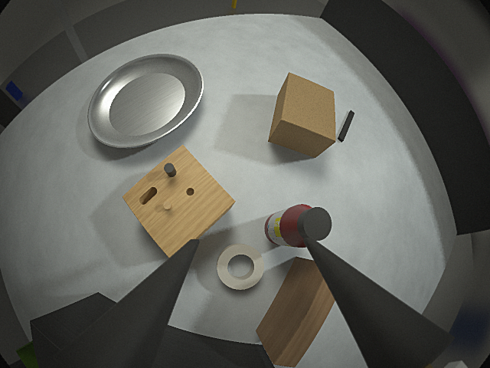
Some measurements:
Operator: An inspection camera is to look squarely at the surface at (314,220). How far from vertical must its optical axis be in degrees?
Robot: 0 degrees
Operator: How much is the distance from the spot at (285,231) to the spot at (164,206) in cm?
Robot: 11.8 cm
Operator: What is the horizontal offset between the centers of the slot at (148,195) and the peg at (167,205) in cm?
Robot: 2.5 cm
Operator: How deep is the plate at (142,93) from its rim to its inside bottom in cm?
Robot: 2.4 cm
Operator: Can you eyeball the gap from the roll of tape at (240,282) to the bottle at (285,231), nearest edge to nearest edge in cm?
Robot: 2.3 cm
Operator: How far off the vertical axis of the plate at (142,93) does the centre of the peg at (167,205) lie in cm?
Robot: 19.7 cm
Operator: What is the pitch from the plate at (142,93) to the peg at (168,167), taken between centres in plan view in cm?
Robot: 16.6 cm
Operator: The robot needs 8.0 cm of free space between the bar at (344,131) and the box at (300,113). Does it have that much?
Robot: no
